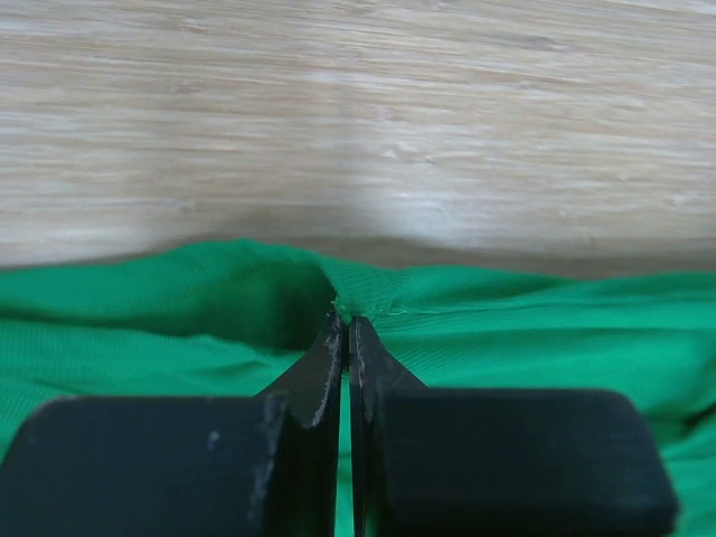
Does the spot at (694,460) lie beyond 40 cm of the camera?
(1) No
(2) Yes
1
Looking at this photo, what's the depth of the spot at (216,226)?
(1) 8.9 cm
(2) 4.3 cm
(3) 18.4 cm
3
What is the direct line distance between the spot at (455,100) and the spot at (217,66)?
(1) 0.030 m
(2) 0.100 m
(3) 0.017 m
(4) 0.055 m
2
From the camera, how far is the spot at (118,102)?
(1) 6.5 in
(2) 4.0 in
1
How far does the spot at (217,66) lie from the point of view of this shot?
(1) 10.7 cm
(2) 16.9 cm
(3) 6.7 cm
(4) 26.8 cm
2
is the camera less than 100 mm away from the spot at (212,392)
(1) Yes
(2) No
2
